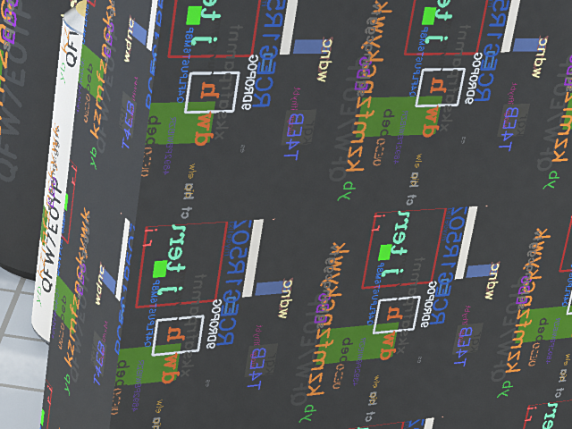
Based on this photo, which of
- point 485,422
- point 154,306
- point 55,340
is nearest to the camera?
point 154,306

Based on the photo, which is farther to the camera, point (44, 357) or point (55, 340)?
point (44, 357)

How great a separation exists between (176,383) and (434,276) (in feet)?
0.311

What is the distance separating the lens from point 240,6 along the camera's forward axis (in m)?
0.502

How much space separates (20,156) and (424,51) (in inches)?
9.14

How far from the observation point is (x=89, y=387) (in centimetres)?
55.3

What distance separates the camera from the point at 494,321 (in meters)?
0.598

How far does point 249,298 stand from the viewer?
0.546 m

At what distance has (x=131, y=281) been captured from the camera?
0.523m

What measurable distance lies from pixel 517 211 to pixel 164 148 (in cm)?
13.5

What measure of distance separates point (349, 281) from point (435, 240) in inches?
1.29

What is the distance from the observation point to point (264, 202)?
534 millimetres

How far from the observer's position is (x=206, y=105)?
0.510m

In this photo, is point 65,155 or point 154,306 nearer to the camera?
point 154,306

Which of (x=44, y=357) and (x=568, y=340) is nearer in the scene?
(x=568, y=340)

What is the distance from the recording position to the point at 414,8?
0.530m

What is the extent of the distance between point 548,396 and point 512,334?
0.114 ft

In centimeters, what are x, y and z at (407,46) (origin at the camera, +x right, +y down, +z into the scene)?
(3.7, -5.1, 53.5)

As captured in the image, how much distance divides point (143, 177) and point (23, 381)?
0.172 meters

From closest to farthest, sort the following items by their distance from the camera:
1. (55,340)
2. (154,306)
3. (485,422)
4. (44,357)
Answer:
1. (154,306)
2. (55,340)
3. (485,422)
4. (44,357)

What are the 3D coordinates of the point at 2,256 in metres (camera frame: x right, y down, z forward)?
(-0.119, 0.018, 0.732)

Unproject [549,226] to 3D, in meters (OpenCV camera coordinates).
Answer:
(0.089, 0.004, 0.592)

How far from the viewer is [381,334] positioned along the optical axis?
0.577m
